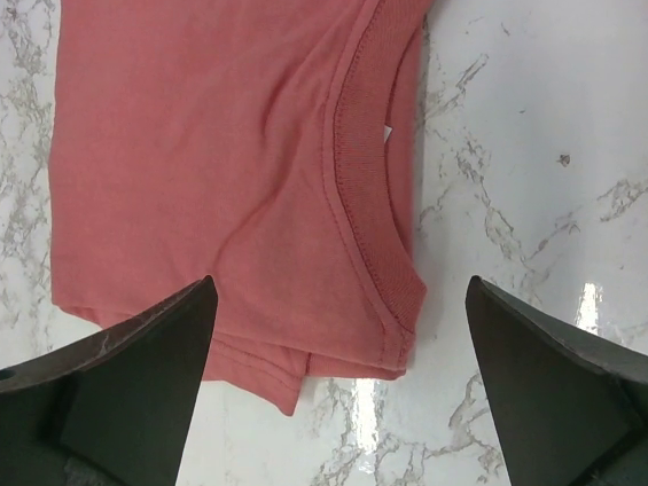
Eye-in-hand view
<question>How far laterally do the gripper fingers have to travel to be aligned with the salmon t-shirt at (234, 85)?</question>
<answer>Left 54 mm</answer>
<question>How much more must the gripper move forward for its fingers to be level with the salmon t-shirt at (234, 85)?</question>
<answer>123 mm</answer>
